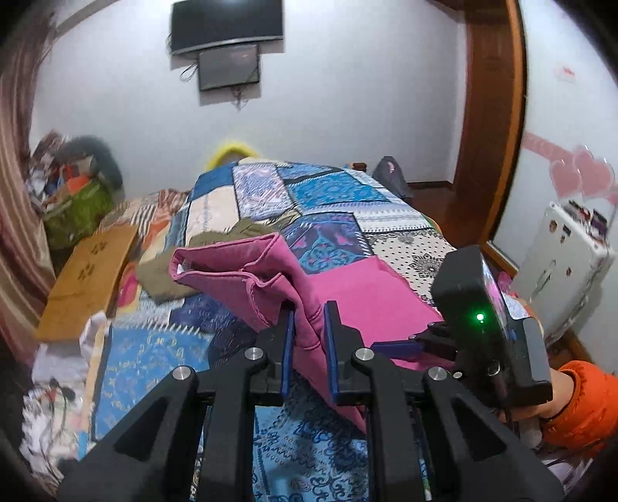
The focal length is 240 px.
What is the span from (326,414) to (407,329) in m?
0.142

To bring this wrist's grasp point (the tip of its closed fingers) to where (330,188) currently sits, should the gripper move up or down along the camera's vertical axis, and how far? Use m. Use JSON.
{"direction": "up", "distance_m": 0.224}

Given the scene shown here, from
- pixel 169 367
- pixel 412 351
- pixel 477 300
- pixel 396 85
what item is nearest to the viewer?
pixel 477 300

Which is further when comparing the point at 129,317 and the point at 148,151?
the point at 148,151

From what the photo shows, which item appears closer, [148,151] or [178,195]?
[178,195]

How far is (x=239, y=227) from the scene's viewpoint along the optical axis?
1.891 ft

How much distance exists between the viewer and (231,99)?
50.04 inches

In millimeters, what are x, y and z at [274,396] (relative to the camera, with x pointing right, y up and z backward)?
(-11, -46, -64)

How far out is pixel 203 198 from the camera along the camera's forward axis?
0.732 meters

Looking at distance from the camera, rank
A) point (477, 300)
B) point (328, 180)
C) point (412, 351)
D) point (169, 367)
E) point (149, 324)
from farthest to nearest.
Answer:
point (328, 180) > point (149, 324) > point (169, 367) > point (412, 351) > point (477, 300)

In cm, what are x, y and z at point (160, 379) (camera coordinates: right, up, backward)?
(-20.6, -18.0, -24.1)

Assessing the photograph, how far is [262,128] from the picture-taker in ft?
4.780

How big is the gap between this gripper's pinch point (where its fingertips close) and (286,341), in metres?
0.046

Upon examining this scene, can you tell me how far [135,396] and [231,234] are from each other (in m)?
0.431

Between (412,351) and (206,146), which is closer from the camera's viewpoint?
(412,351)

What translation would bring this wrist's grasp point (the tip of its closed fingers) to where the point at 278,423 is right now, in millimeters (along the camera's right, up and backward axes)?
(-29, -126, -43)

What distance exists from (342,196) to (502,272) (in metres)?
1.216

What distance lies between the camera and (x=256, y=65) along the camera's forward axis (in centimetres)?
112.4

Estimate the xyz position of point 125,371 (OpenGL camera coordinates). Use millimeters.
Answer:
(-268, -178, -230)

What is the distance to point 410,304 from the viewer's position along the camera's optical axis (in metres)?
0.297

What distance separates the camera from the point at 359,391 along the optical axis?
6.3 centimetres

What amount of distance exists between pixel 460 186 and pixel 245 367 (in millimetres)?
2568

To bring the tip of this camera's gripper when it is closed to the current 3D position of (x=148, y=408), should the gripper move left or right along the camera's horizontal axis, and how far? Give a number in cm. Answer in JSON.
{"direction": "left", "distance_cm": 4.7}

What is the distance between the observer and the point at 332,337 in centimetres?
9.0

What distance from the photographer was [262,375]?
0.228 feet

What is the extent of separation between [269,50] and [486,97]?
1838mm

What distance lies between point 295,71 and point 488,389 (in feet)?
5.753
